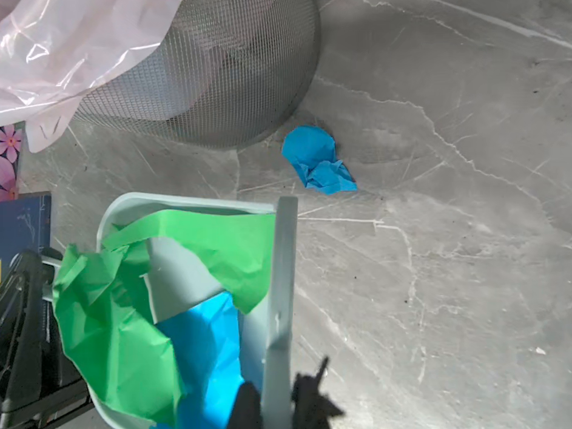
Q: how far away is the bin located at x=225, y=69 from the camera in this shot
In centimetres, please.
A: Looks like 32.2 centimetres.
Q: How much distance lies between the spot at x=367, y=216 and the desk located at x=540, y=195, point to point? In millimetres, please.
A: About 134 millimetres.
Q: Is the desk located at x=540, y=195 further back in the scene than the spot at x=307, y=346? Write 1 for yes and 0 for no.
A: 0
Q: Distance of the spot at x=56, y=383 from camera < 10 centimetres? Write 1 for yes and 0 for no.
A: 0
